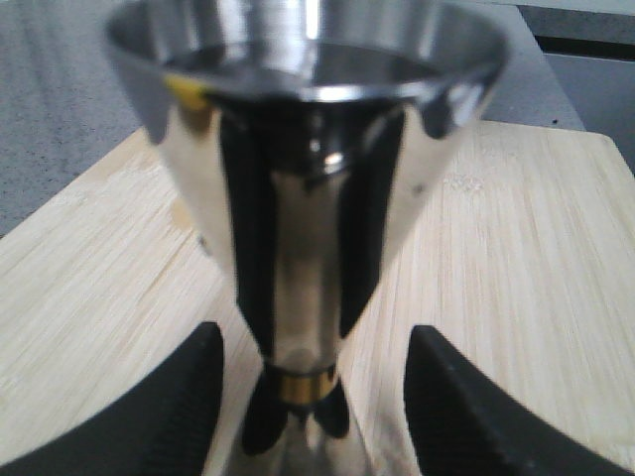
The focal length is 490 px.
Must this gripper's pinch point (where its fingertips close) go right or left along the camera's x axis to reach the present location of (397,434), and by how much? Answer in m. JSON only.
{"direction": "right", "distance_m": 0.023}

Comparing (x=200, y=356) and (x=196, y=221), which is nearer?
(x=196, y=221)

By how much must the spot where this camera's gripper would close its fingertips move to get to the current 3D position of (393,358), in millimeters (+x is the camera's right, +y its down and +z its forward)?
(25, 14, 47)

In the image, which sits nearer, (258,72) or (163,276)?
(258,72)

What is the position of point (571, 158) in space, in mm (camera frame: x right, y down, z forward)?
(146, -34, 283)

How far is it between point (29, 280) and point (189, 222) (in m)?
0.06

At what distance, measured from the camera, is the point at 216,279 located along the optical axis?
0.19 meters

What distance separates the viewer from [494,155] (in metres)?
0.28

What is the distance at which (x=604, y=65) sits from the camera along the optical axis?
0.74 meters

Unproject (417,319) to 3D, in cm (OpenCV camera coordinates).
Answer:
(3.6, 3.7, 17.8)

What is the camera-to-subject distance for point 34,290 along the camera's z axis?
0.594ft

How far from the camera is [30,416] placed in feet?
0.46

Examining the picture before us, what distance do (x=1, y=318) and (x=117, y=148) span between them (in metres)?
0.12

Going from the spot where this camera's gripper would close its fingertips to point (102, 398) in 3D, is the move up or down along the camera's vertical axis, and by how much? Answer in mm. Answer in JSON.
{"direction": "down", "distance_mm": 20}

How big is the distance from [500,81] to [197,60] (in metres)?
0.42

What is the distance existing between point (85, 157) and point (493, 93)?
1.049 ft

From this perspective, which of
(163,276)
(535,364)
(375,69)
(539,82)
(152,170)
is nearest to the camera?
(375,69)

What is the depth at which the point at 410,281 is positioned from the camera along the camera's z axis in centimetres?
19.4

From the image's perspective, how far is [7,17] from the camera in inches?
21.40

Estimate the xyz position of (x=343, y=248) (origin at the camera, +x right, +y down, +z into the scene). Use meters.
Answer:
(0.003, 0.004, 0.062)

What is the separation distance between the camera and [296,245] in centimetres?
5.8

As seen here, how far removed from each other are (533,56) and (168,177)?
0.42 metres

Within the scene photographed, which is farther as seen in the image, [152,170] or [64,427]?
[152,170]

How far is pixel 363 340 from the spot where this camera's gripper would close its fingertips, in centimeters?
5.6

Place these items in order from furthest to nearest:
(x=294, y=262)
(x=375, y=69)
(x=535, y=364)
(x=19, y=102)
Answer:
(x=19, y=102) > (x=535, y=364) > (x=375, y=69) > (x=294, y=262)

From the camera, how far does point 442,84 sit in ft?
0.21
